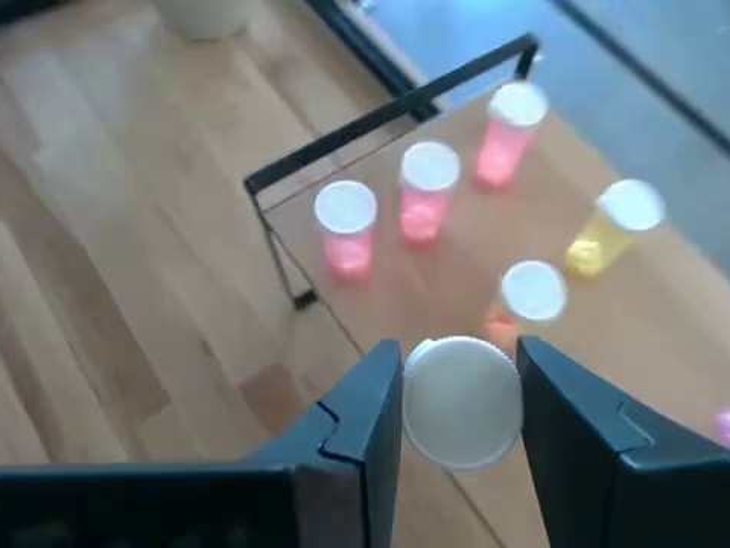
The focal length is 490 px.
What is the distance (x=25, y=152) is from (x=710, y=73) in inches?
82.49

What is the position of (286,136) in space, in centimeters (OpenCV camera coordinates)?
(-7.6, -13.7, 50.0)

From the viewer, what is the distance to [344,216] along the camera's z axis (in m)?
0.217

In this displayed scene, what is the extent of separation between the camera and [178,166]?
48.4 cm

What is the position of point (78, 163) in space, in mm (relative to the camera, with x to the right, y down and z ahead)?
(-265, -103, 485)

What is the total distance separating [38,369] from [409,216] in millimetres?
330

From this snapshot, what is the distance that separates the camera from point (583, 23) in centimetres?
179.6

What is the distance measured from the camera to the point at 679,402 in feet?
0.788

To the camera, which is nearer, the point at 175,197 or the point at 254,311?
the point at 254,311

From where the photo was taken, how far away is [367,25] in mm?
547

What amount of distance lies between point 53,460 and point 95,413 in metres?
0.039

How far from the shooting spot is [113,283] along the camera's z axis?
17.13 inches

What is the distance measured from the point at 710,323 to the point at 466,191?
16.0cm

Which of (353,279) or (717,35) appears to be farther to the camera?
(717,35)

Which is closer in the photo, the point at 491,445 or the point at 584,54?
the point at 491,445

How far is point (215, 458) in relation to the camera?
0.378m

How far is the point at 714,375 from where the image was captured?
0.809 ft

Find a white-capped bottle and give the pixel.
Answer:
[460,399]
